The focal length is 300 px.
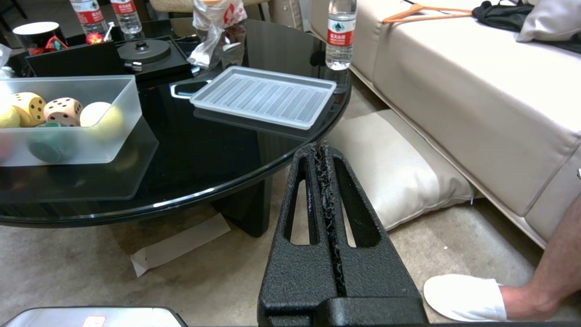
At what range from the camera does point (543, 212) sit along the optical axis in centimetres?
68.3

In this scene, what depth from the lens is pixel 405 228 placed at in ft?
2.938

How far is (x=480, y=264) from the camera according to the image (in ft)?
2.652

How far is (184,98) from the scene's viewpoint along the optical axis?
649 millimetres

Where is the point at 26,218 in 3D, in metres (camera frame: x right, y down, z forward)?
(-0.359, 0.075, 0.408)

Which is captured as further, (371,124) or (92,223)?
(371,124)

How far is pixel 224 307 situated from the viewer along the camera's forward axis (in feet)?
2.343

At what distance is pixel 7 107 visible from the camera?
1.679ft

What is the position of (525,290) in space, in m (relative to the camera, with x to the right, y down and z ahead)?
(0.509, 0.276, 0.648)

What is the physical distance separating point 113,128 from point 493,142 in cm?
83.4

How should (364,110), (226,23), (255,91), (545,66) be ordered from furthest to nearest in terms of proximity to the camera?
(364,110) → (226,23) → (545,66) → (255,91)

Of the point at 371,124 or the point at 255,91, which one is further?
the point at 371,124

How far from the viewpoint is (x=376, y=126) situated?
3.401ft

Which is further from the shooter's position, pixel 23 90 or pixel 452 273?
pixel 452 273

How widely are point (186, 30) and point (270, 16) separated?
785mm

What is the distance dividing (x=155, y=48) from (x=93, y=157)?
1.446ft

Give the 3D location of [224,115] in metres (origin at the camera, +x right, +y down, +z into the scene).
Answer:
(-0.129, -0.095, 0.596)

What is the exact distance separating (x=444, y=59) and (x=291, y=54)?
1.391 ft

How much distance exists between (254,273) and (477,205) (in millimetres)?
721

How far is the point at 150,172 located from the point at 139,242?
0.488 meters

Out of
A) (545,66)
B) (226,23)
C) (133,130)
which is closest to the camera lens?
(133,130)

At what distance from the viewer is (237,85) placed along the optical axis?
0.681 m

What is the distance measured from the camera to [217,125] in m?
0.571
